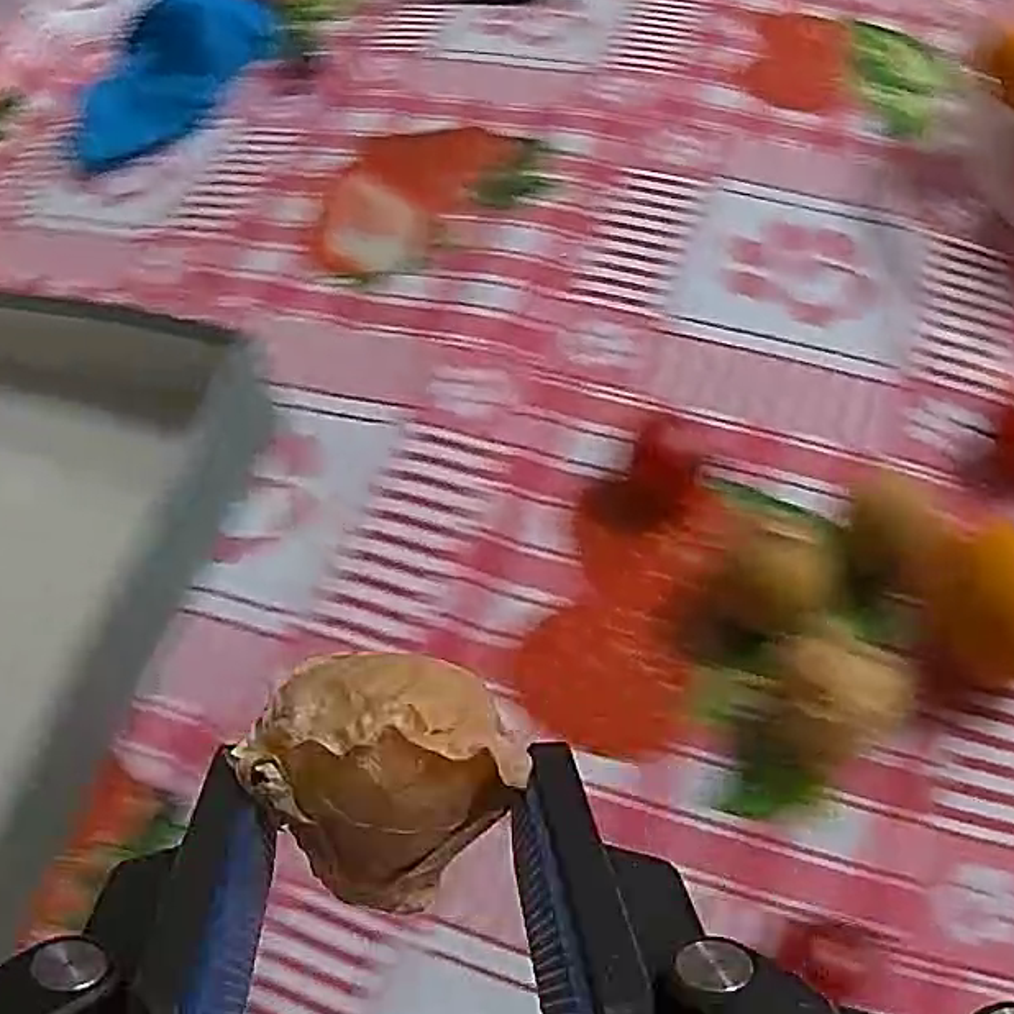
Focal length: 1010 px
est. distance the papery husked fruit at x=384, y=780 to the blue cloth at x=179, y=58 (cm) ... 36.2
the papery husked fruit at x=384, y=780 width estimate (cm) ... 2.9
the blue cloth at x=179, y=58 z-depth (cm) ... 38.4
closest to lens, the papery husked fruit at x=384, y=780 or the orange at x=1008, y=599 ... papery husked fruit
